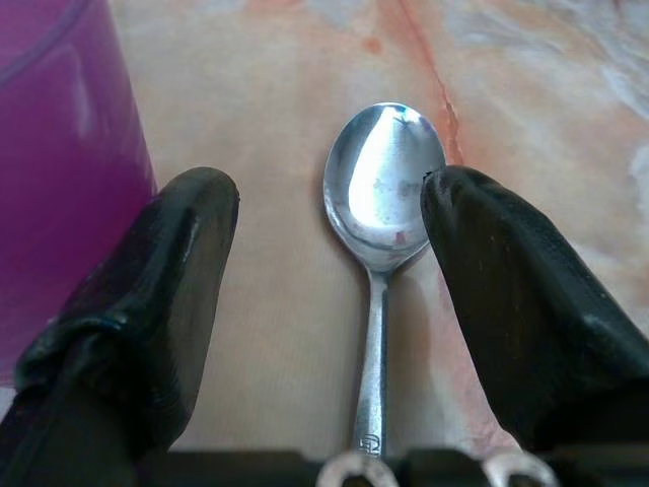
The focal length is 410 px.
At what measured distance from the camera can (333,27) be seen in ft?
0.596

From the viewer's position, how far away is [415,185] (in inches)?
4.97

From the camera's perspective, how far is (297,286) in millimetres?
114

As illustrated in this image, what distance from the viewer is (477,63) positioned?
0.184 m

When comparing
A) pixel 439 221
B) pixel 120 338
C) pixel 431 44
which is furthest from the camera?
pixel 431 44

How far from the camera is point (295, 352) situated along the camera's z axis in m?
0.104

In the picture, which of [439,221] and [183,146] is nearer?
[439,221]

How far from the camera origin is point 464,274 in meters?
0.079

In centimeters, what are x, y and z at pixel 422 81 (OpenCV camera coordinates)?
(4.1, -6.9, 17.2)

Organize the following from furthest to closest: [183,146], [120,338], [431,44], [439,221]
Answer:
1. [431,44]
2. [183,146]
3. [439,221]
4. [120,338]

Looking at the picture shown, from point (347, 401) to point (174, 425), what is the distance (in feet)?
0.153

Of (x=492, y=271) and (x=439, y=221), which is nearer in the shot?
(x=492, y=271)

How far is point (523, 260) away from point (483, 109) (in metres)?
0.126

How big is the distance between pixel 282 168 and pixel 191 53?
70mm

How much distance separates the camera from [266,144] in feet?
0.467

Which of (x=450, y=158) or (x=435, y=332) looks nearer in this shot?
(x=435, y=332)

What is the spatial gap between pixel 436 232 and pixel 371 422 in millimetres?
47

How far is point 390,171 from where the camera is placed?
0.419 ft

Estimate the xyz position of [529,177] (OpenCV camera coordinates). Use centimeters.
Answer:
(7.5, -2.4, 14.9)

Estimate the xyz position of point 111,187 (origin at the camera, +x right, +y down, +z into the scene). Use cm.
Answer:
(-4.0, -1.0, 7.3)

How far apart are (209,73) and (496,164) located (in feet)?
0.382

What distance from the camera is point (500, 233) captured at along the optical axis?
0.216ft
